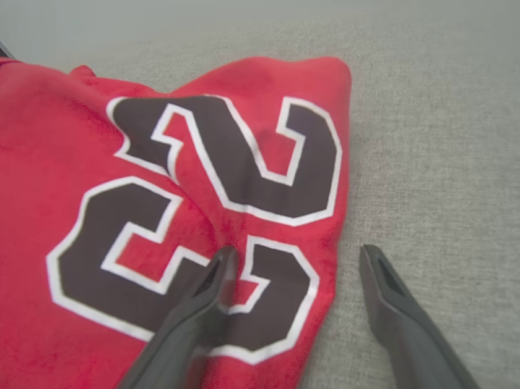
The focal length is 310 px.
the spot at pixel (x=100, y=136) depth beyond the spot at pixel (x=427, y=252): 2.8 cm
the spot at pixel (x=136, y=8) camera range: 71.5 cm
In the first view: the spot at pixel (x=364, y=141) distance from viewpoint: 14.3 cm
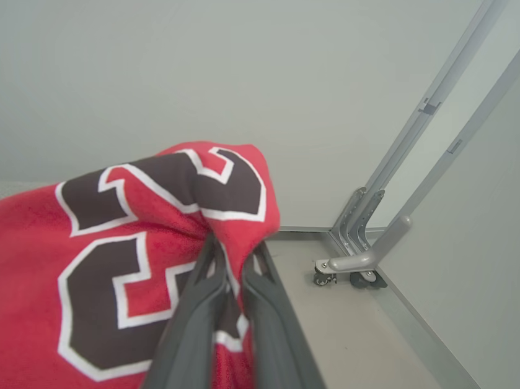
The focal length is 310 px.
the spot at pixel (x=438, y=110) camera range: 77.0 cm
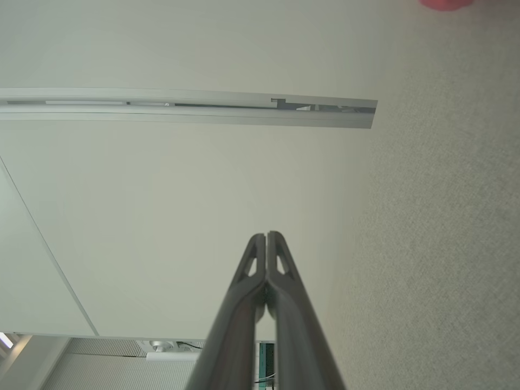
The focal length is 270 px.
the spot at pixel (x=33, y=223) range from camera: 86.4 cm
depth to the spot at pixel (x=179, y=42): 62.3 cm
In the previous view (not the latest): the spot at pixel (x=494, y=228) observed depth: 60.0 cm
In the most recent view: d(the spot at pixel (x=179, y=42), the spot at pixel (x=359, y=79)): 41.9 cm
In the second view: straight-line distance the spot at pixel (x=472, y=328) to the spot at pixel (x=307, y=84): 59.0 cm
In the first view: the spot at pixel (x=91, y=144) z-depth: 12.4 cm
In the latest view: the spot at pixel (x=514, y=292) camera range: 14.0 cm
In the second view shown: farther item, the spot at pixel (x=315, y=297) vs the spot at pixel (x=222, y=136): the spot at pixel (x=315, y=297)
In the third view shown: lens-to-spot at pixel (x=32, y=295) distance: 101.9 cm
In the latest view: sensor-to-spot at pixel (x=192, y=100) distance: 68.3 cm
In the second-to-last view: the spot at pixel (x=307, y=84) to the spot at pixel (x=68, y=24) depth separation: 19.6 cm
